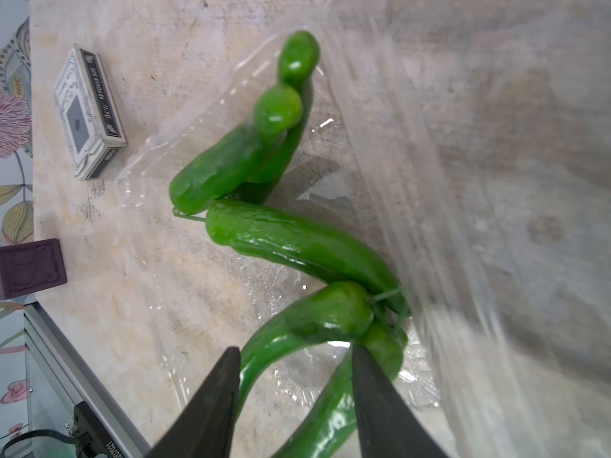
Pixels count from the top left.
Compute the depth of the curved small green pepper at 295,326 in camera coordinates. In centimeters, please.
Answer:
Approximately 10.6 centimeters.
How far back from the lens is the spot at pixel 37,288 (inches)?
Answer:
11.4 inches or so.
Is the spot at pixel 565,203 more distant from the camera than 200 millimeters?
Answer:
No
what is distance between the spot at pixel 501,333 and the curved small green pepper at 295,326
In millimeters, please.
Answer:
About 84 millimeters.
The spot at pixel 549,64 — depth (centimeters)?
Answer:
9.2 centimeters from the camera.
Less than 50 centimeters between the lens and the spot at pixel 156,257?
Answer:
Yes
